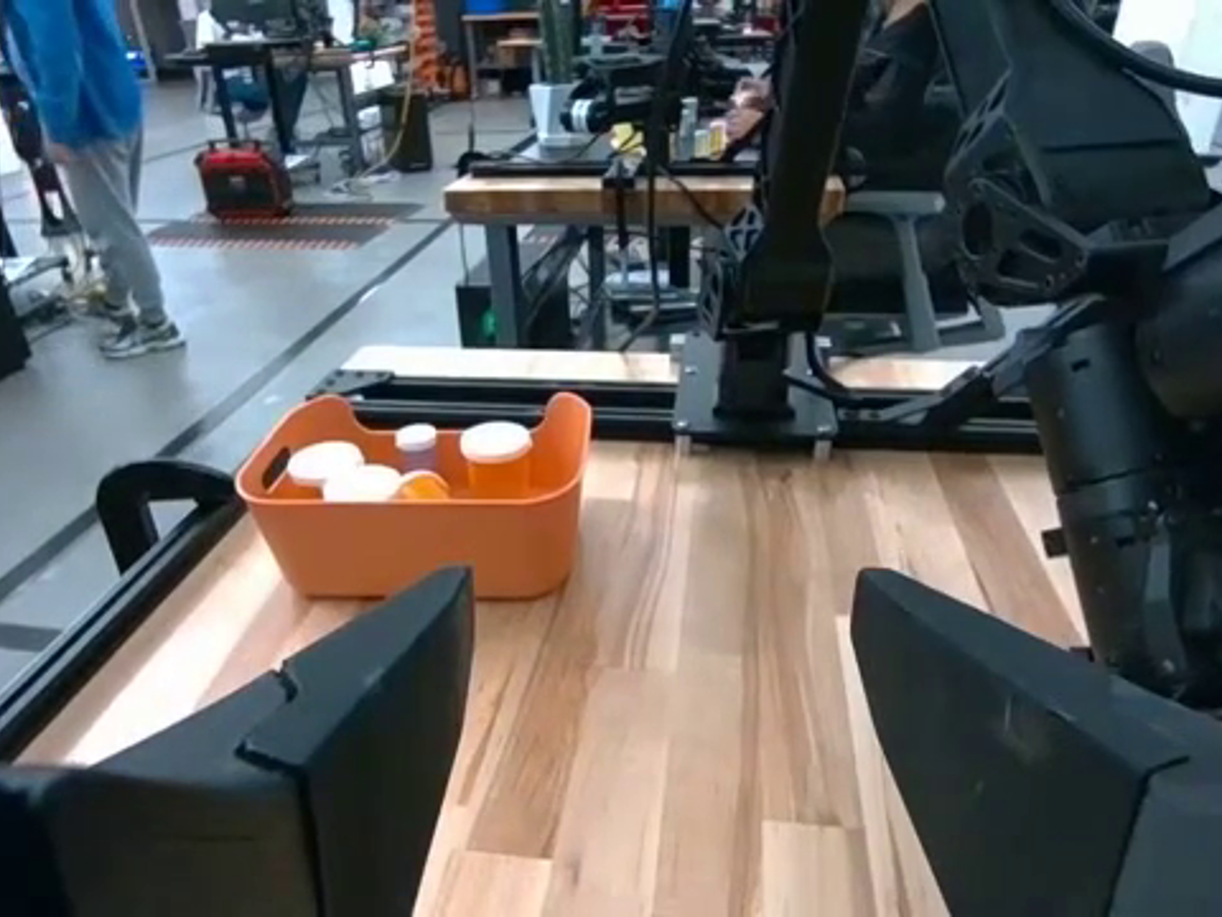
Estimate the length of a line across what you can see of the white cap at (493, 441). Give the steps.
Physical size ~ 4.3 cm
Endpoints: (462, 441), (530, 441)
Size in pixels = 530 - 462 = 68 px
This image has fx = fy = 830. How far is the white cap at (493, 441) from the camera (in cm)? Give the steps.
Depth = focal length * physical size / size in pixels = 830 * 4.3 / 68 = 52.5 cm
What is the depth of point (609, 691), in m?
0.43
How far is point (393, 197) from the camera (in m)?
5.10
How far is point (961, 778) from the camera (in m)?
0.08
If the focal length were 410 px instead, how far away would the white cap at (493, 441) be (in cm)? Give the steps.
Depth = focal length * physical size / size in pixels = 410 * 4.3 / 68 = 25.9 cm
